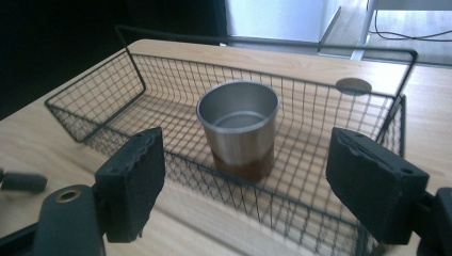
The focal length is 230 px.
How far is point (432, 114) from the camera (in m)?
0.28
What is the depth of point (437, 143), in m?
0.25
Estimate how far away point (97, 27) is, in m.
1.21
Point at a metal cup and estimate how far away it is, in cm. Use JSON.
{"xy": [238, 108], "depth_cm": 26.3}
